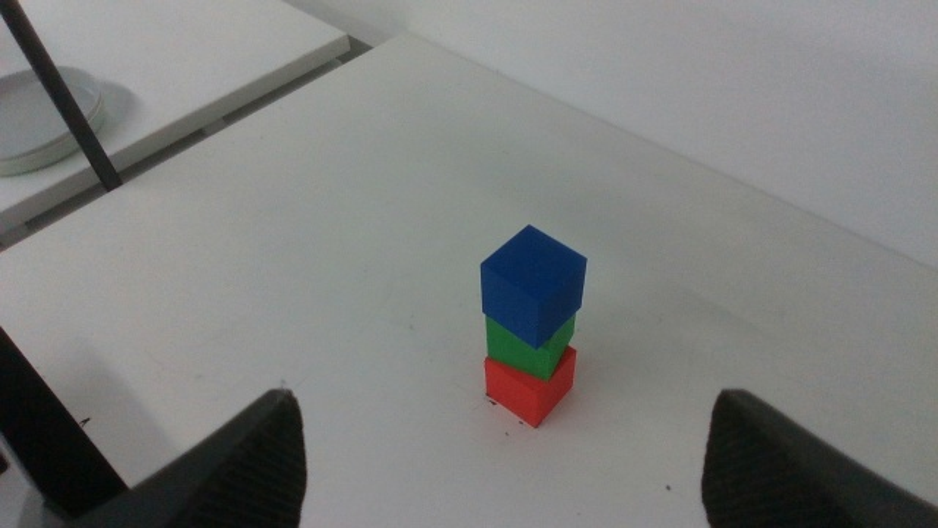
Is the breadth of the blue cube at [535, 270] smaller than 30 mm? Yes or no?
No.
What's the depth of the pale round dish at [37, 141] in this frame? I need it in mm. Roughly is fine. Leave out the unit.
746
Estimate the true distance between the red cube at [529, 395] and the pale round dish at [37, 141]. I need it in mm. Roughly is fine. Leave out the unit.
633
